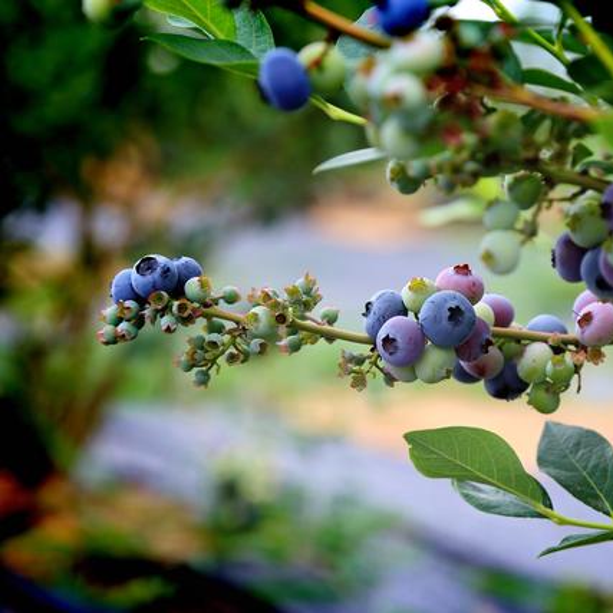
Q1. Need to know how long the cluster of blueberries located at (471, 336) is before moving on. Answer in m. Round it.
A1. ~0.07 m

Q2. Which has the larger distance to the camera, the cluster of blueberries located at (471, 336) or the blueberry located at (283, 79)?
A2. the cluster of blueberries

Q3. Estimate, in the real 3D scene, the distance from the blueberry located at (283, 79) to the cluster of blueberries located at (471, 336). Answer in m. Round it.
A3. ~0.10 m

